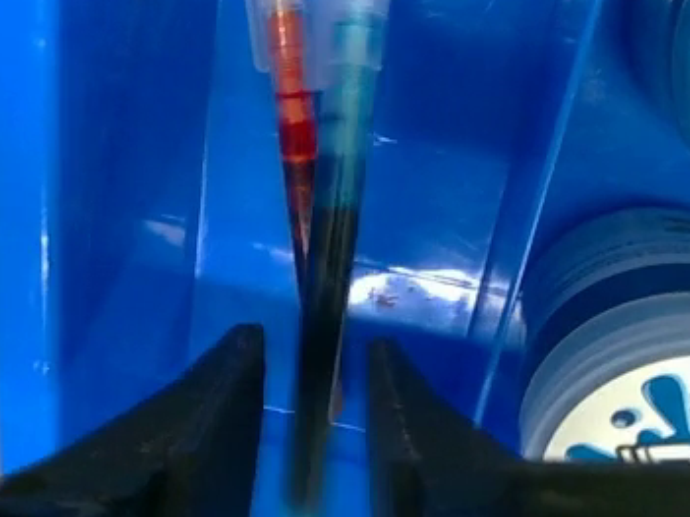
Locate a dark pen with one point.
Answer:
(339, 217)

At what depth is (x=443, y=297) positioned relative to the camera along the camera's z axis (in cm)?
21.1

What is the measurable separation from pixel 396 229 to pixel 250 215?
1.55 inches

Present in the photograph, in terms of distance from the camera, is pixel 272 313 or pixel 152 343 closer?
pixel 152 343

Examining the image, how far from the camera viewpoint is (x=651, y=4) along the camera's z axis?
0.15 m

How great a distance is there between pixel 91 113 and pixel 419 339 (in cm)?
11.6

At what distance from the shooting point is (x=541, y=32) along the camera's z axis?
0.18 m

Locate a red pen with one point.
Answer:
(293, 99)

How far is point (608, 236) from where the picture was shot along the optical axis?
179 mm

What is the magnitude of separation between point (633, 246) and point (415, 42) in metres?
0.07

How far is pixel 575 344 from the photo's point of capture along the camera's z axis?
0.14m

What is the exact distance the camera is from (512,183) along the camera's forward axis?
7.56 inches

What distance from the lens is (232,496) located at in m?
0.12

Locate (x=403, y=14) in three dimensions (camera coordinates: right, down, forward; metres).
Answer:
(0.014, -0.057, 0.182)

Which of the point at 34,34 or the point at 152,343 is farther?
the point at 152,343

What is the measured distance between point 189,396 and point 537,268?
0.11 metres

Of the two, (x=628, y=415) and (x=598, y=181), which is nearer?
(x=628, y=415)

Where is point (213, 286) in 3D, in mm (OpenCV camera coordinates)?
(-37, 8, 220)

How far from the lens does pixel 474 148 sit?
19.2 cm
